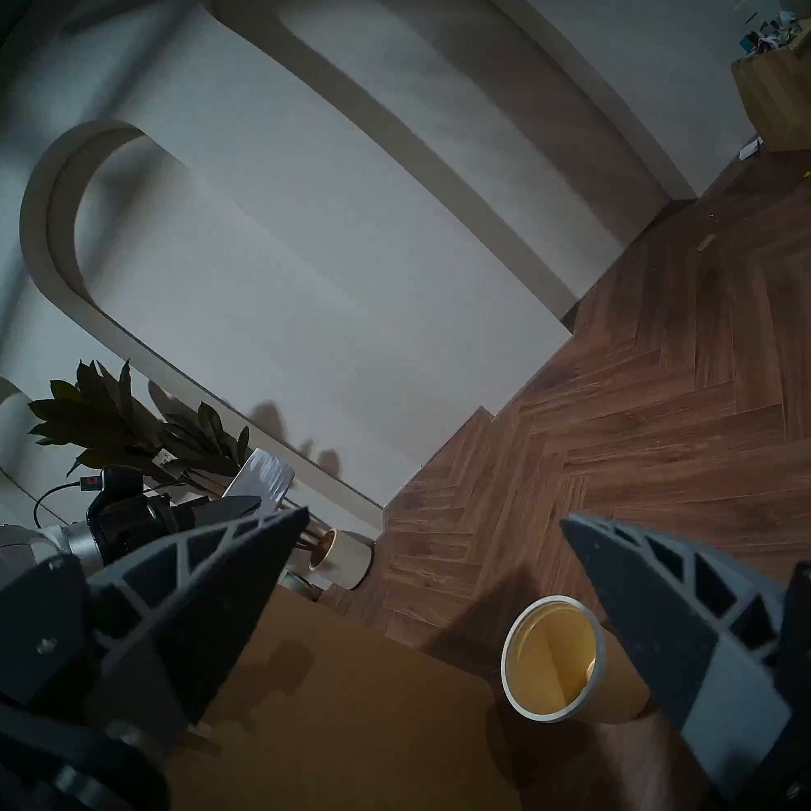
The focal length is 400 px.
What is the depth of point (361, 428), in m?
1.939
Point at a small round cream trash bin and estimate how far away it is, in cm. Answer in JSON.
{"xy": [565, 668], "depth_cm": 72.6}
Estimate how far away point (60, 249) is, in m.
1.476
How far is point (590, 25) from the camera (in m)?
1.221
